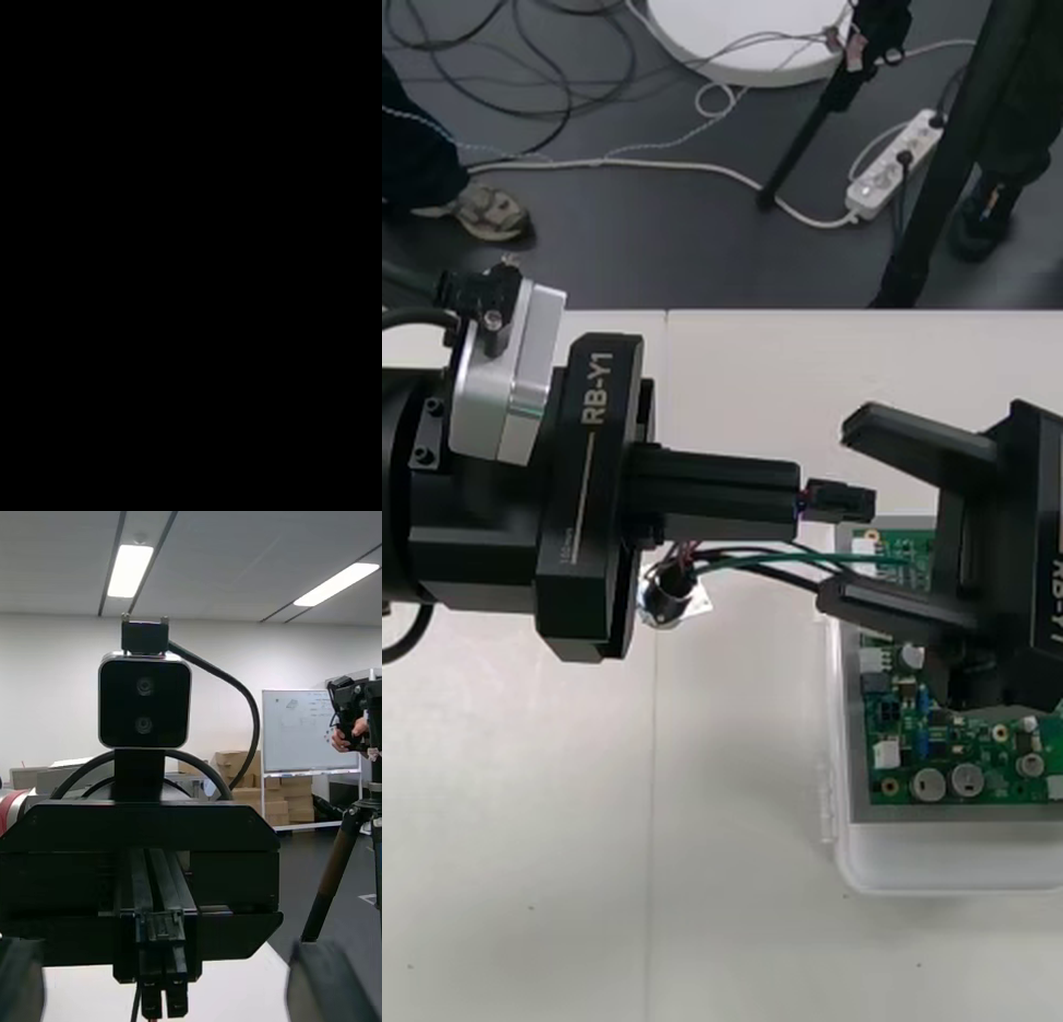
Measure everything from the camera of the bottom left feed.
In camera coordinates, the spot at pixel (152, 723) has a depth of 19.0 cm.
The additional distance from the camera to the spot at pixel (209, 746), beyond the plug seen at (160, 951), is 549.5 cm.
Relative to the camera, the spot at pixel (105, 981) sits at a depth of 80.6 cm.
The range offset of the spot at pixel (378, 796) beyond the spot at pixel (12, 874) is 82.0 cm.
The camera depth at the spot at pixel (335, 776) is 576.0 cm.
